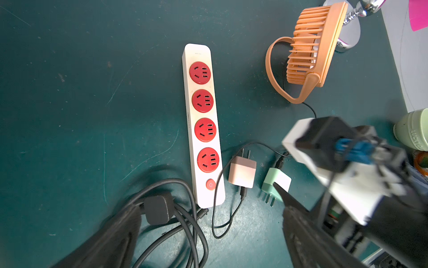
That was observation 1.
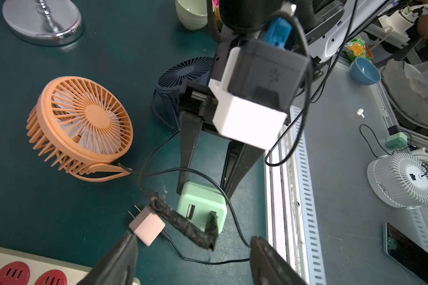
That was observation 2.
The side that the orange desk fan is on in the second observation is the left.
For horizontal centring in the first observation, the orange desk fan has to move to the left.
